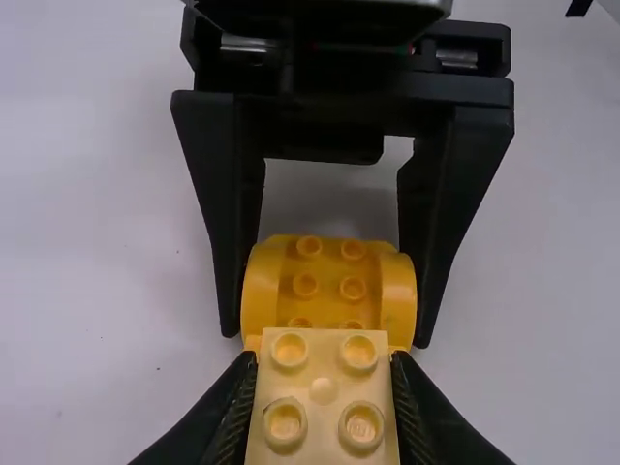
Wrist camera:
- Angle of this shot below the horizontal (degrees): 52
